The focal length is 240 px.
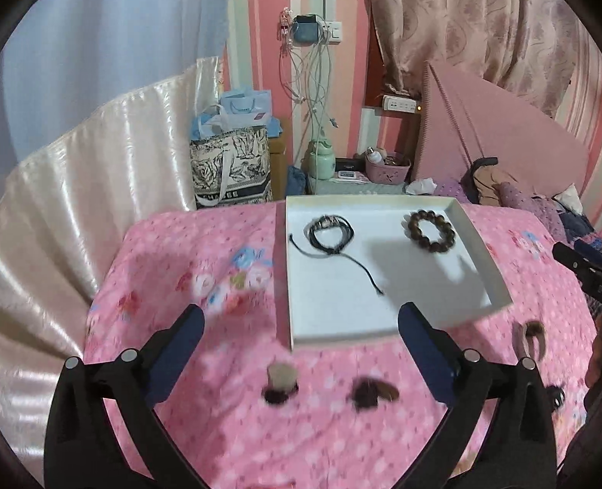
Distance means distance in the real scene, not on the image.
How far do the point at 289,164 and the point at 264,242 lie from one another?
778mm

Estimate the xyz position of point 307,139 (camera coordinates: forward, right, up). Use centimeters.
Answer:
(94.5, 2.8, 44.8)

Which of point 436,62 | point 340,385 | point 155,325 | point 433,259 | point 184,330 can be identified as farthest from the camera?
point 436,62

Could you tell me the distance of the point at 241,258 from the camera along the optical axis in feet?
1.02

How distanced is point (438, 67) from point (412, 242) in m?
0.81

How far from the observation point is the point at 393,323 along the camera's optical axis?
270 millimetres

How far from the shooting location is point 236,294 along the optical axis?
0.29 metres

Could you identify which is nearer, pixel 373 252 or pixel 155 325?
pixel 155 325

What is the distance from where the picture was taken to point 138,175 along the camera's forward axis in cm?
36.3

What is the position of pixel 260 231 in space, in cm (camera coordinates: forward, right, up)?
(35.0, -6.0, 1.9)

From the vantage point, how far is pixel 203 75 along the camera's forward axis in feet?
2.22

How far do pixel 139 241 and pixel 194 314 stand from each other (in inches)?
13.63

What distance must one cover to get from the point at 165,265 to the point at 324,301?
9.39 inches

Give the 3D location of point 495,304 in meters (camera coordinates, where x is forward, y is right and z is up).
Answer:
(0.269, 0.304, -0.096)

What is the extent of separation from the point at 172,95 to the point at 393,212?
45.1 centimetres

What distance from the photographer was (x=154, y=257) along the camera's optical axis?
32.5 centimetres

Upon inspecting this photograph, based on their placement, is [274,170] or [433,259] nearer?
[433,259]

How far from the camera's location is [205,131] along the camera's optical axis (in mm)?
674

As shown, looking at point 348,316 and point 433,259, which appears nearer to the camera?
point 348,316

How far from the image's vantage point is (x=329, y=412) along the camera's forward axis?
0.666 feet

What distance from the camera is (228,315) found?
269mm

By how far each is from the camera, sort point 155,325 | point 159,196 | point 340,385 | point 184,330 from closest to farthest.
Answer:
1. point 184,330
2. point 340,385
3. point 155,325
4. point 159,196

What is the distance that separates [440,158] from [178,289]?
103.6 centimetres
